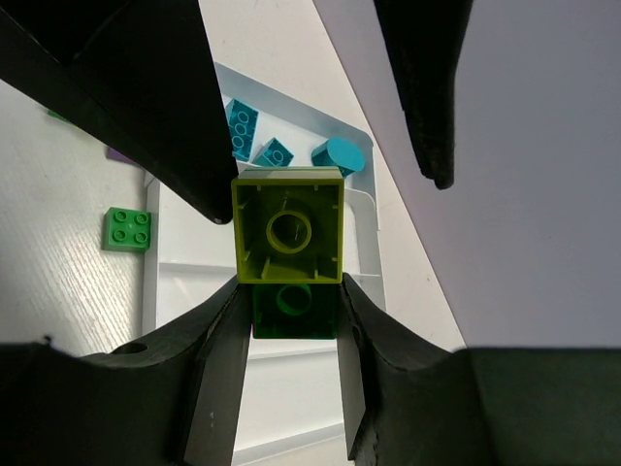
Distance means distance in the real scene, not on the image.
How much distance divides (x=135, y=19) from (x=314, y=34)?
1.796 feet

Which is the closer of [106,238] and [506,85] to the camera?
[106,238]

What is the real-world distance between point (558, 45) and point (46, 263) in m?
0.527

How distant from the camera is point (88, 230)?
30.3 centimetres

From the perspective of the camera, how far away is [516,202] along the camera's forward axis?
19.03 inches

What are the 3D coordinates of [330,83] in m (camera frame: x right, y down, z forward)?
(0.028, -0.227, 0.552)

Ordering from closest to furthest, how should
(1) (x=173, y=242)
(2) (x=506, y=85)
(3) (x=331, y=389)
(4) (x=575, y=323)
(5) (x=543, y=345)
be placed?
1. (1) (x=173, y=242)
2. (3) (x=331, y=389)
3. (2) (x=506, y=85)
4. (4) (x=575, y=323)
5. (5) (x=543, y=345)

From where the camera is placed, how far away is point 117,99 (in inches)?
3.18

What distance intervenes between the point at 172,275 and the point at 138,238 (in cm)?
4.4

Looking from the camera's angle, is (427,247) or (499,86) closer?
(499,86)

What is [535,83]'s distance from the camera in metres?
0.426

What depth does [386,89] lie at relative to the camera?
1.809 feet

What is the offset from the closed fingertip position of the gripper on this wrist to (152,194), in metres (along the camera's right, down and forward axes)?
(-0.129, -0.054, 0.175)

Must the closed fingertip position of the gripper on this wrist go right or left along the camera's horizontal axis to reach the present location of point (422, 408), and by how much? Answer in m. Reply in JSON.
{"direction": "right", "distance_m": 0.020}

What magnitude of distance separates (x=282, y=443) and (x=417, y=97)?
14.06 inches

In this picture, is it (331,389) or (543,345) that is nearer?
(331,389)

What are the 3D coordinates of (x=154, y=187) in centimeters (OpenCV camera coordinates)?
(-13.2, -4.3, 32.1)

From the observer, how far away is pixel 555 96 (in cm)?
41.8

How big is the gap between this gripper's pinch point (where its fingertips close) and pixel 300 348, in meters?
0.266

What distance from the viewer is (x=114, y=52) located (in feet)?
0.251

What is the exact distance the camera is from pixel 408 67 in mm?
65

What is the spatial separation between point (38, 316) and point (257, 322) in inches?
8.73

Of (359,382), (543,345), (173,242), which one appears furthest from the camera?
(543,345)

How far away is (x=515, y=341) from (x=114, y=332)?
0.522 m

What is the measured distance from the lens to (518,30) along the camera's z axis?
420 millimetres

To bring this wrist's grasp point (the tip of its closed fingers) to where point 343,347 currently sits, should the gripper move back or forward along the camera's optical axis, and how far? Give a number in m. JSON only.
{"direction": "back", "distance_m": 0.039}

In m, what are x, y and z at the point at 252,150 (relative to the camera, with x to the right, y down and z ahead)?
(-0.065, -0.098, 0.424)
